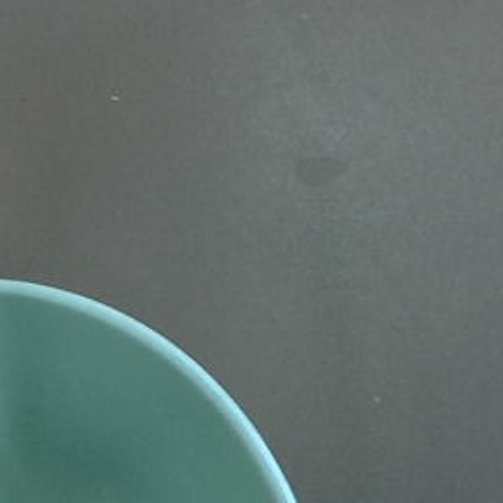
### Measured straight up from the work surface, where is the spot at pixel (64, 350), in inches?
1.8 inches.

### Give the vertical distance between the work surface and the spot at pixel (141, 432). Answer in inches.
1.4 inches.

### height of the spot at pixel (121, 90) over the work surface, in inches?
0.0 inches.

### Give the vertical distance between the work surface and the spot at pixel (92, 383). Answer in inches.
1.6 inches.

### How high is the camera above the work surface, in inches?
8.1 inches.

